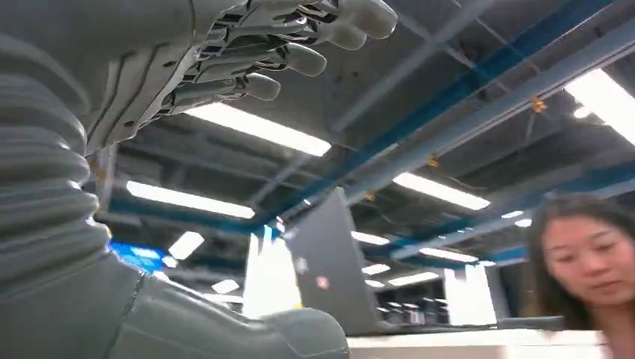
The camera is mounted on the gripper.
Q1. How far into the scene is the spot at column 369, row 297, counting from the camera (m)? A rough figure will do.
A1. 0.56m

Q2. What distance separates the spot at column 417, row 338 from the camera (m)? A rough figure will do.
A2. 0.49m

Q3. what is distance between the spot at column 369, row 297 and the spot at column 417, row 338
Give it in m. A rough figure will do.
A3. 0.10m

